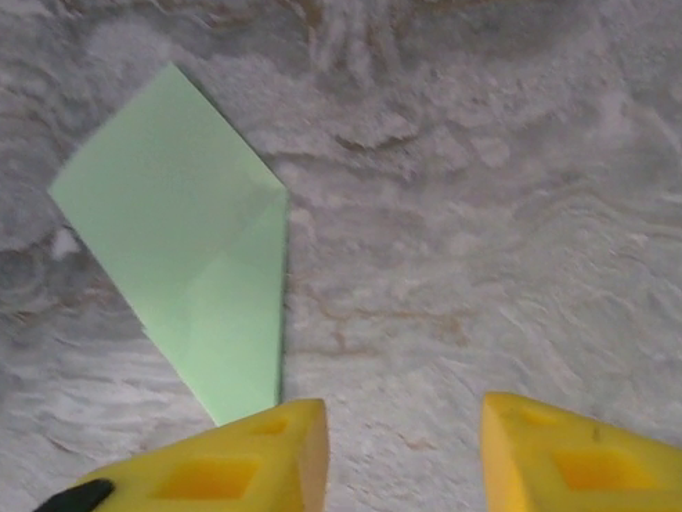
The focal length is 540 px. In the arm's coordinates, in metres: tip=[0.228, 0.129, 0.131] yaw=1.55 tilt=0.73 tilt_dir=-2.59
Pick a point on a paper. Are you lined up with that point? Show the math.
Paper: pixel (168, 195)
Where the gripper would land if it went straight down: (545, 357)
Gap right in the image: about -0.189 m
Gap up in the image: about 0.078 m
Image right, in the arm's axes = (cos(yaw), sin(yaw)) = (cos(1.55), sin(1.55)) = (0.021, 1.000)
Image up, in the arm's axes = (-sin(yaw), cos(yaw)) = (-1.000, 0.021)
Move = gap right * image right + gap up * image up = -0.189 * (0.021, 1.000) + 0.078 * (-1.000, 0.021) = (-0.082, -0.187) m
Target = tip + move = (0.228, 0.129) + (-0.082, -0.187) = (0.146, -0.058) m
Distance to move = sqrt((-0.082)^2 + (-0.187)^2) = 0.204 m
Lined up (within 0.02 m)? 0.204 >= 0.02, so no
